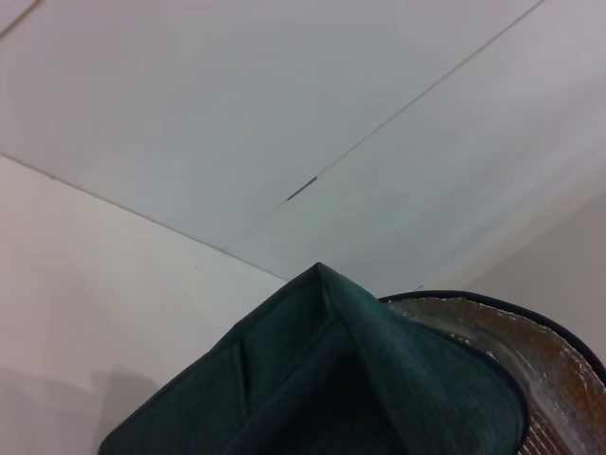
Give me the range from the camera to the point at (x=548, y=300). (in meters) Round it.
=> 1.58 m.
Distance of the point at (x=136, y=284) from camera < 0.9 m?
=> Yes.
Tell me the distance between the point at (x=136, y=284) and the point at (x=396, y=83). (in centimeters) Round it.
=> 33 cm.
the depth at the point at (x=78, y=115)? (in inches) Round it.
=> 16 in.
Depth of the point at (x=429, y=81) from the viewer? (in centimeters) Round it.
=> 63 cm.
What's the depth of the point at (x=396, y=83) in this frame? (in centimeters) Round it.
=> 60 cm.
